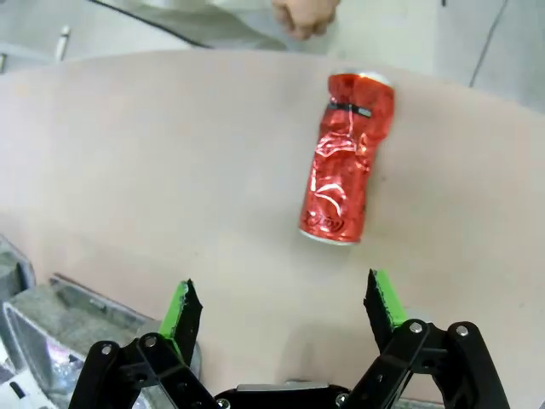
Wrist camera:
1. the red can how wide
Roughly 44 mm.
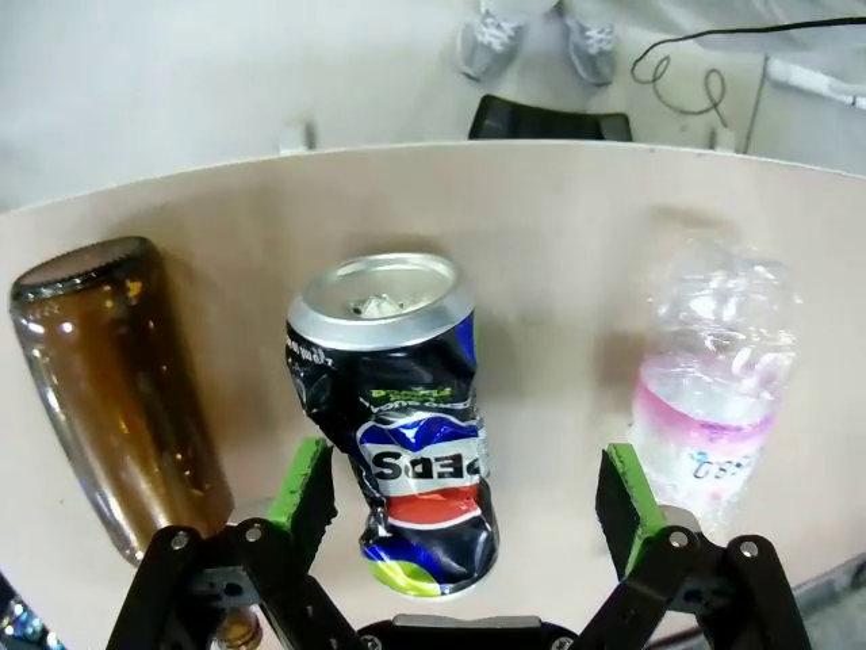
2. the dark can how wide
Roughly 46 mm.
